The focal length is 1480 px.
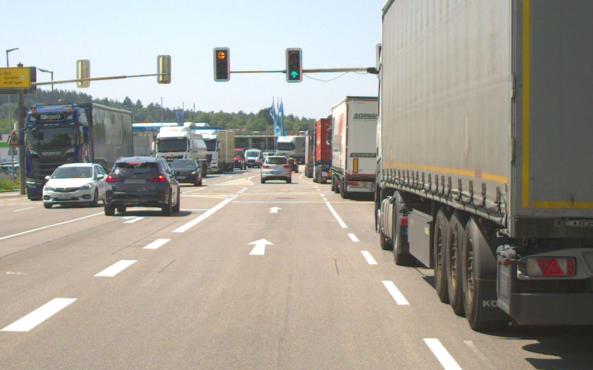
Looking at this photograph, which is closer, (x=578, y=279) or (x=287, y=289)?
(x=578, y=279)

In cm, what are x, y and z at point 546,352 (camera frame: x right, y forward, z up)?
(203, 1208, -135)

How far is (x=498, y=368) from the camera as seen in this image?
11.2 metres

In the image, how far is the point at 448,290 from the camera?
694 inches

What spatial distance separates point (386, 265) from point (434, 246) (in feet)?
11.2

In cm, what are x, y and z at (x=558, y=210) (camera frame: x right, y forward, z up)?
(177, 1009, -17)

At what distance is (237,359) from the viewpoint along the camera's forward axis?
38.0ft

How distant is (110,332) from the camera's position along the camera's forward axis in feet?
43.0

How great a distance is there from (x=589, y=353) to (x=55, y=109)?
5148 cm

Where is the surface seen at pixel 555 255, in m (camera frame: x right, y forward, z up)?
(2.16, 12.46, -0.58)

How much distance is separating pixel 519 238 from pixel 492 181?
4.90 ft

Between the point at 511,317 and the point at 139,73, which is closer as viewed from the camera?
the point at 511,317

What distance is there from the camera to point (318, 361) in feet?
37.7

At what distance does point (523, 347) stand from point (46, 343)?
13.0 ft

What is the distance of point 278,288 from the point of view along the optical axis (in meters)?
17.7

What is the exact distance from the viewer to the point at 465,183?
14.2 metres

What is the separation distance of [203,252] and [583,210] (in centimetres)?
1424

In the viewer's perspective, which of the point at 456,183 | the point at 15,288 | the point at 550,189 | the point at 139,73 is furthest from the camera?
the point at 139,73

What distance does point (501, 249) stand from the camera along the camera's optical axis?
12586 millimetres

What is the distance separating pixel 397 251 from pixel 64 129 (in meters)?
41.1

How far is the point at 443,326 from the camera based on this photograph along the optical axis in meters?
14.0

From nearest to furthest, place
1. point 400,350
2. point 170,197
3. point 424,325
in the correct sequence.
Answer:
point 400,350 < point 424,325 < point 170,197

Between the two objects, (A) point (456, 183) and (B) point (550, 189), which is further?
(A) point (456, 183)
